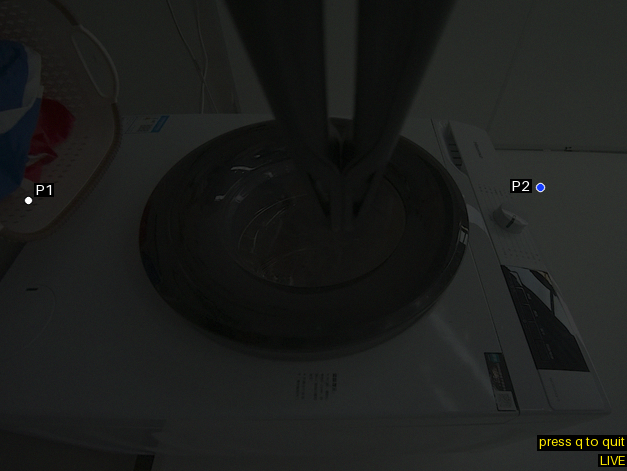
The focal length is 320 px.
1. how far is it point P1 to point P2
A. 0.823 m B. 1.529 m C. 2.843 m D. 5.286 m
B
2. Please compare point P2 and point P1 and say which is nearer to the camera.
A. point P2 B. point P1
B
